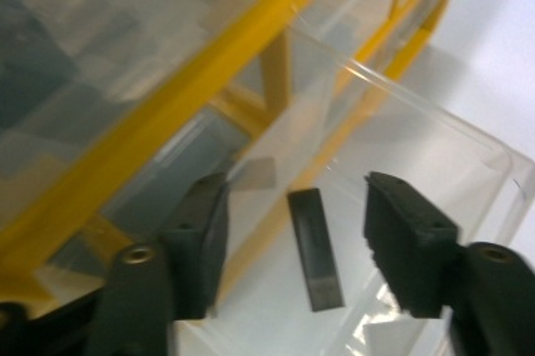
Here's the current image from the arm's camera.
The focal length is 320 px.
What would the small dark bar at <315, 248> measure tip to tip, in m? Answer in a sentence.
The maximum extent of the small dark bar at <315, 248> is roughly 0.059 metres.
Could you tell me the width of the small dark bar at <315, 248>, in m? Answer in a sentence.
In reality, the small dark bar at <315, 248> is 0.015 metres wide.
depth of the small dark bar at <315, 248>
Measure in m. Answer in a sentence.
Seen from the camera, the small dark bar at <315, 248> lies at a depth of 0.160 metres.
